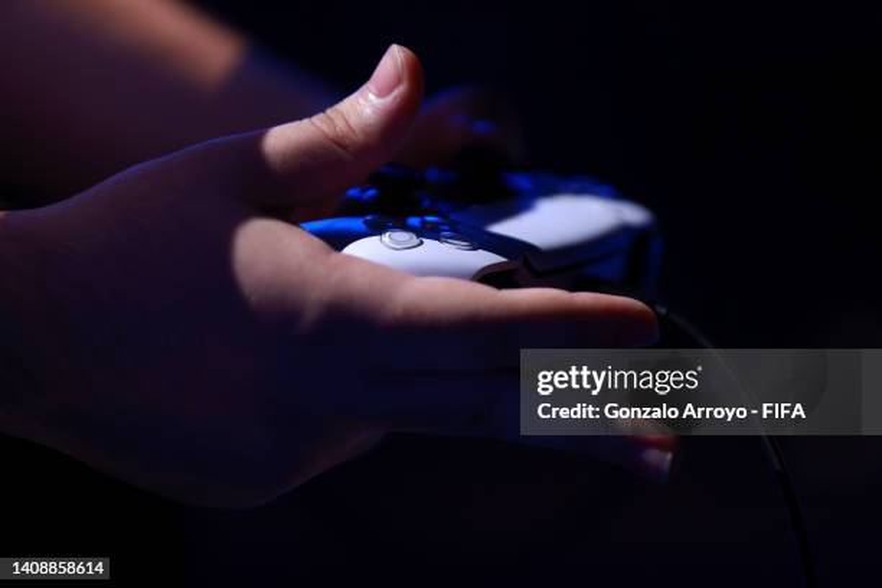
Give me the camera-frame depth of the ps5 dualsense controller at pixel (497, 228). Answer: 11.7 inches
